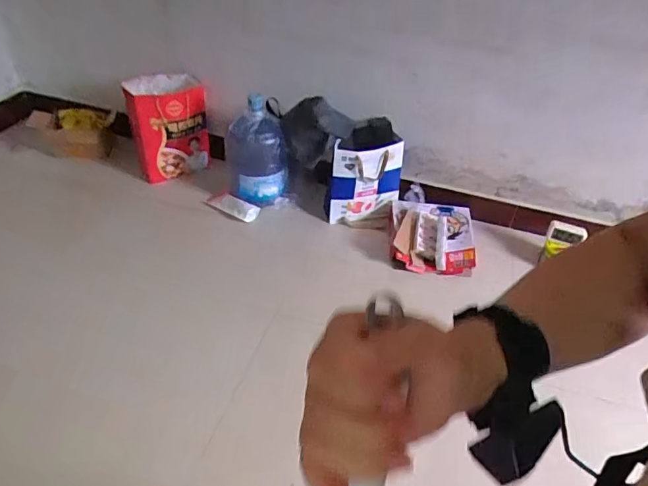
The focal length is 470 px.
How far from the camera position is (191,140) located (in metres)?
1.933

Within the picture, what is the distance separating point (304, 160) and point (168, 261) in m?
0.640

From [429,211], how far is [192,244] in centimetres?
94.0

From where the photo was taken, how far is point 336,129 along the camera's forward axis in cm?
181.6

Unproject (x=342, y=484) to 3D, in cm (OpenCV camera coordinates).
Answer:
(0.8, 11.0, 21.6)

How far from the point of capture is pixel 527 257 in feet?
6.103

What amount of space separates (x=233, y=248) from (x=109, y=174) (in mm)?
550

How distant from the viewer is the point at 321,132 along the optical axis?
1731 mm

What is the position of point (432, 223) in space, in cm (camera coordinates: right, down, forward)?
(43.5, -7.8, 186.2)

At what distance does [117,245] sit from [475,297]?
53.02 inches

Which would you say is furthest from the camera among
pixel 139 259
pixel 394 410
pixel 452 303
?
pixel 452 303

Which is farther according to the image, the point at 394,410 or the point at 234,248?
the point at 234,248

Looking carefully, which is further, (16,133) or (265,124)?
(16,133)

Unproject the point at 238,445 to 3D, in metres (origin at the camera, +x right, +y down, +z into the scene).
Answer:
(-0.265, 0.629, 1.498)

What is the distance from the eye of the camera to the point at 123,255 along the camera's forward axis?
165.1cm

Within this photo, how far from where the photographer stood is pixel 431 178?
1961 mm

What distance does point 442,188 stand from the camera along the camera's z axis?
1.963 m

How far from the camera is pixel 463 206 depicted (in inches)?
77.80

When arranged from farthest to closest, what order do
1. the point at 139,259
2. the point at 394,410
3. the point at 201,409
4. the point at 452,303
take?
the point at 452,303 > the point at 139,259 > the point at 201,409 > the point at 394,410

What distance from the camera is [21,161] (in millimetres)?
1834

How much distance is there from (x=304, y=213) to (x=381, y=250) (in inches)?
14.75

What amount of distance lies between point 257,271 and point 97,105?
0.992 metres
